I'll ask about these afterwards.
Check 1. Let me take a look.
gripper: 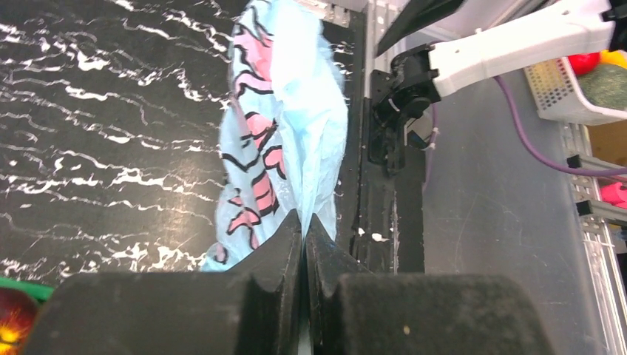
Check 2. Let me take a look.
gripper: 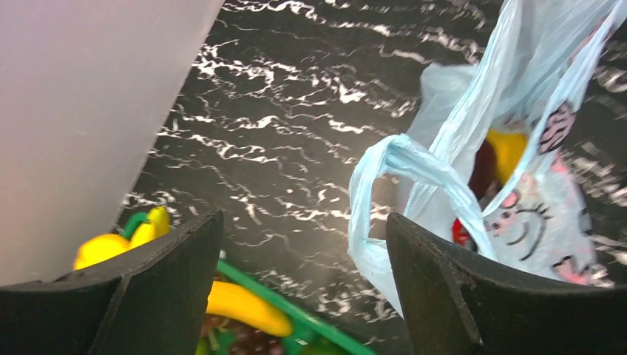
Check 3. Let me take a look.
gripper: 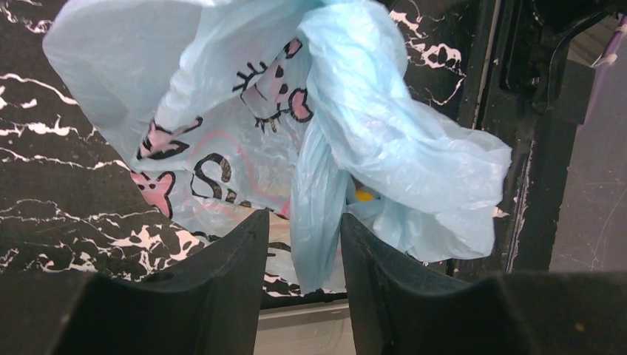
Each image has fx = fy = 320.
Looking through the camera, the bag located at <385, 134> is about 10.4 centimetres away.
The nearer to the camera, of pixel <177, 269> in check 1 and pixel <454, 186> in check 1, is pixel <177, 269> in check 1.
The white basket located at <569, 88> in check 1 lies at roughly 65.3 centimetres from the camera.
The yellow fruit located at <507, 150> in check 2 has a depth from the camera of 38.7 centimetres.
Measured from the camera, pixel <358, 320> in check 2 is 41.1 centimetres away.
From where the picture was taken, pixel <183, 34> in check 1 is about 53.0 centimetres away.
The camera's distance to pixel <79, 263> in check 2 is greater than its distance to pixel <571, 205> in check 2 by 10.6 centimetres.
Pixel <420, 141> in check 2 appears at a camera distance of 44.7 centimetres.
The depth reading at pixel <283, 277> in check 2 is 44.3 centimetres.
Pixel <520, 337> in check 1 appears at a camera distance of 3.0 centimetres.
